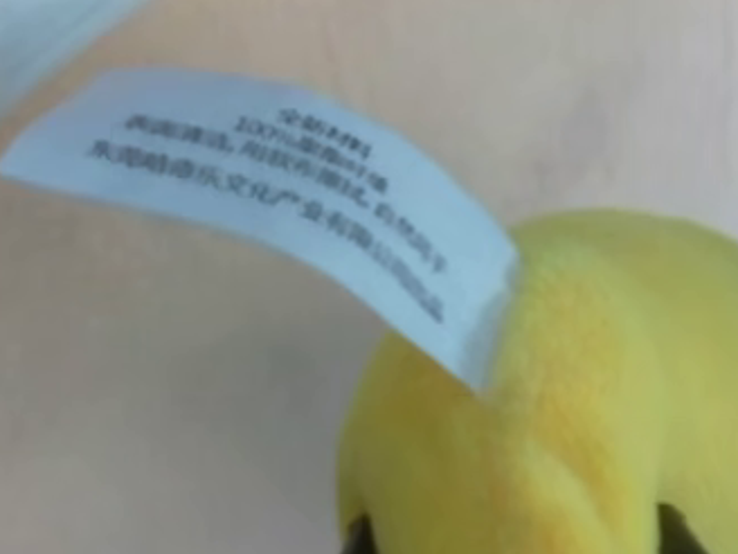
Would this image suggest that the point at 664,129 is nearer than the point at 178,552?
No

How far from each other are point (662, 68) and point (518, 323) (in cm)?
44.4

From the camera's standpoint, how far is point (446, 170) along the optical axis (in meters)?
0.46

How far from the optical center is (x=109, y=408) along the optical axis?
0.38m

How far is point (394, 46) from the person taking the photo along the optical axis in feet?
1.47

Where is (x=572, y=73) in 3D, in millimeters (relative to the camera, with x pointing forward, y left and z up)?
(500, -75, 75)

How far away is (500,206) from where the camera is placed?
473mm

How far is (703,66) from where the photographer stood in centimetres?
54.6

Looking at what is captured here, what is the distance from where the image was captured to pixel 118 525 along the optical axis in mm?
377

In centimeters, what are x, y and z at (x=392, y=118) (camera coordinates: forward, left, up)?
(44.7, -0.8, 5.2)

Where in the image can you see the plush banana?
(651,381)

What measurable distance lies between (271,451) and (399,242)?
0.31m

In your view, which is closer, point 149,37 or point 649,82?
point 149,37

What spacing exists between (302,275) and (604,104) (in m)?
0.15

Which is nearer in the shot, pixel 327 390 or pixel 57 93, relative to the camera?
pixel 57 93

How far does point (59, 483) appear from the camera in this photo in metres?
0.37

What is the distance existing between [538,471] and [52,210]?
29.6 centimetres

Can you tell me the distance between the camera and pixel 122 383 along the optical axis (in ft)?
1.25
